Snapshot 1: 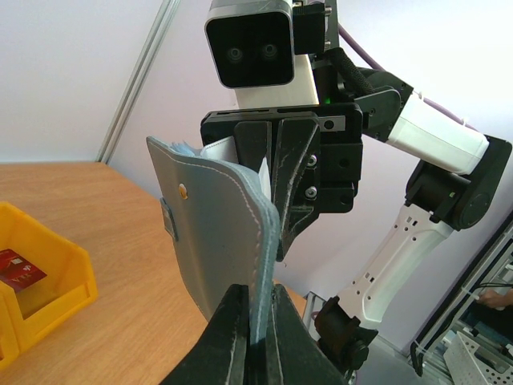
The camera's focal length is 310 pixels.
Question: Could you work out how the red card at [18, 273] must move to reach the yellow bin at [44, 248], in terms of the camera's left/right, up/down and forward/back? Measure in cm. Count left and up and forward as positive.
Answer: -1.6, 2.6, 2.4

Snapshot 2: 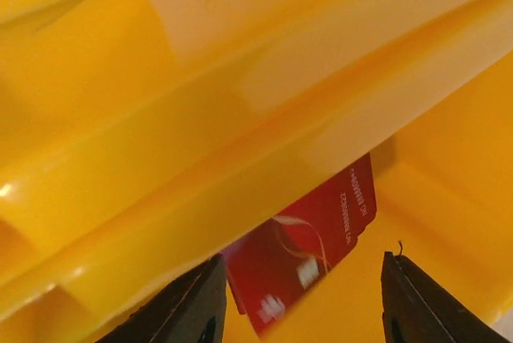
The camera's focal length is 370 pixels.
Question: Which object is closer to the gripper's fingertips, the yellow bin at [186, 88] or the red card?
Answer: red card

